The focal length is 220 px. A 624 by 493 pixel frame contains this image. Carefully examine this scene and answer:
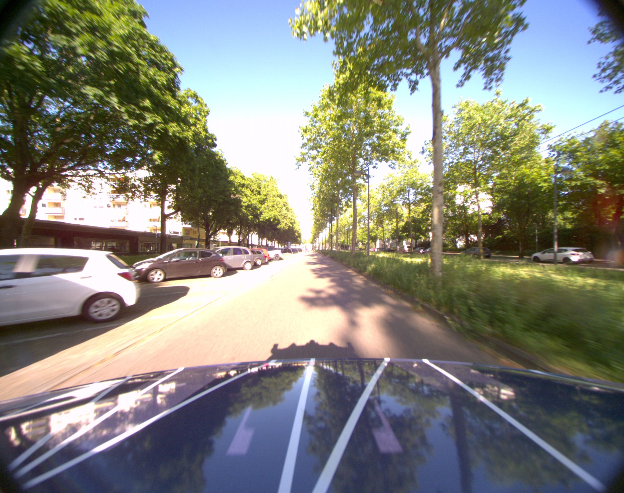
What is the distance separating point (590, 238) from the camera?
25.3 metres

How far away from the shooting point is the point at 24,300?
12.5ft

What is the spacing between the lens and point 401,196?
105ft

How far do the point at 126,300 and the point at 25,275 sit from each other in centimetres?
150

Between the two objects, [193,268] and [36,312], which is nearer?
[36,312]

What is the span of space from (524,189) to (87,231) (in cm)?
4995

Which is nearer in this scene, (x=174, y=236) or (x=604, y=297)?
(x=604, y=297)

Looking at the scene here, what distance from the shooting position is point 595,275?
9.60 m

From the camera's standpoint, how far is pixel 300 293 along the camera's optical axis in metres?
7.96

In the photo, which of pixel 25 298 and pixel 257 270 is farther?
pixel 257 270

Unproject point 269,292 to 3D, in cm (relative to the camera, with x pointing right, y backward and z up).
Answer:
(-166, -836, -166)

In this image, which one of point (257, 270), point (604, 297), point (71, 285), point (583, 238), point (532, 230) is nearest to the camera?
point (604, 297)

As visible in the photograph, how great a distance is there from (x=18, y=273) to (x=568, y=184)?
95.7ft

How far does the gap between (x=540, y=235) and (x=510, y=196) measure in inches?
334

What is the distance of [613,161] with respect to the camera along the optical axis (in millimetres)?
15649

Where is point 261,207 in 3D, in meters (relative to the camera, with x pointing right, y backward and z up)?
(-8.55, -36.38, 6.91)

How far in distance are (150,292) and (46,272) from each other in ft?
12.1

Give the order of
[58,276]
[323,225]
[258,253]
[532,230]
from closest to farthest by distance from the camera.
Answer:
1. [58,276]
2. [258,253]
3. [532,230]
4. [323,225]

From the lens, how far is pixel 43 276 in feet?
15.5

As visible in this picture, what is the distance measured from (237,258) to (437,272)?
1151cm

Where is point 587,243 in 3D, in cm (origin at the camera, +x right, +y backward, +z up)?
(3288, -2629, 60)

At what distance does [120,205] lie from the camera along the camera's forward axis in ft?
162

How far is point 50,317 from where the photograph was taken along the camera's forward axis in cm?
402
